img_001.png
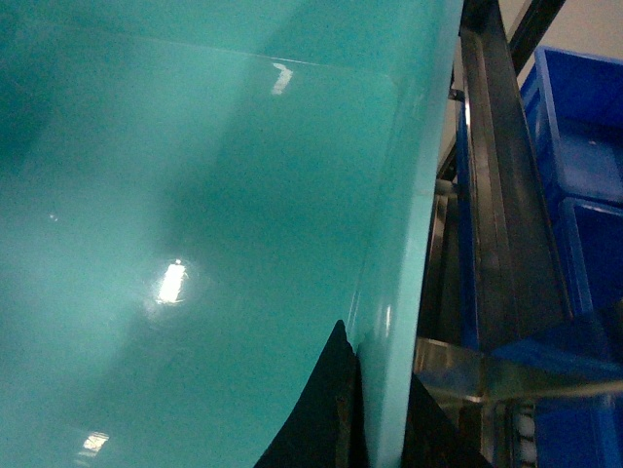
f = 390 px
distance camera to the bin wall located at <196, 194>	178 mm
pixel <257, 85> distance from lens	194 mm
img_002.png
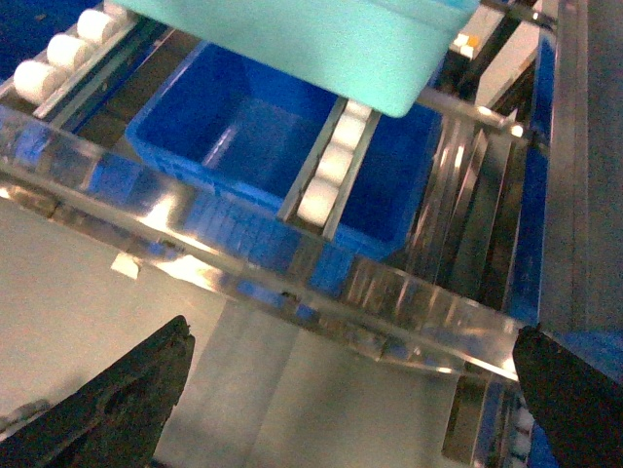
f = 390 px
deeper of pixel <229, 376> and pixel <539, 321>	pixel <229, 376>
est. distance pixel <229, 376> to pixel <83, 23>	693 mm
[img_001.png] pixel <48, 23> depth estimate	207 mm
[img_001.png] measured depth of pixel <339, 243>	172 mm
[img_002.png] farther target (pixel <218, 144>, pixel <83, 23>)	pixel <218, 144>
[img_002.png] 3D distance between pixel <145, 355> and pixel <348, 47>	240 mm
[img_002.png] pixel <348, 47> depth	257 mm
